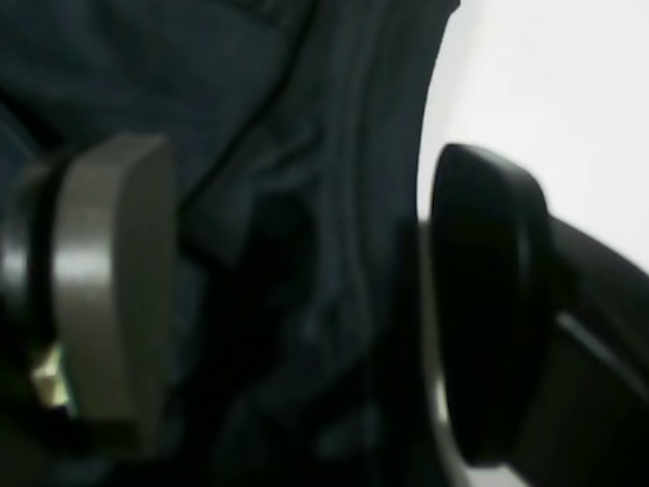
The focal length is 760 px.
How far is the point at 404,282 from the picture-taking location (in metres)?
0.234

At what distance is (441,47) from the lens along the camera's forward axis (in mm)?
247

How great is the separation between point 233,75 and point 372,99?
0.044 m

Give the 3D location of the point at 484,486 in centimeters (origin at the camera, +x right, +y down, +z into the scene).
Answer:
(5.1, 7.8, 25.0)

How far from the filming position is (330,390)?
9.01 inches

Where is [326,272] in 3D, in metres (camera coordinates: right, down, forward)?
(0.000, 0.009, 0.231)

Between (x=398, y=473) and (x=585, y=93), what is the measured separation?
0.453 feet

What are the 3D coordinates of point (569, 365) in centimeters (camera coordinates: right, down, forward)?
(2.7, 1.3, 8.5)

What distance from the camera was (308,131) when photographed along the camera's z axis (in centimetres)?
23.2

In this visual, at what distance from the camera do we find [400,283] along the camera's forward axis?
233 mm

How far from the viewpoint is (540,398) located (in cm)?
9.2

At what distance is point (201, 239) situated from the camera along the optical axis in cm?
22.2

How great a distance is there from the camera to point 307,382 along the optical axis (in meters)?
0.228

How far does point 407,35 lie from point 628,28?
0.079m

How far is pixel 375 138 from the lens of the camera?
0.236 m
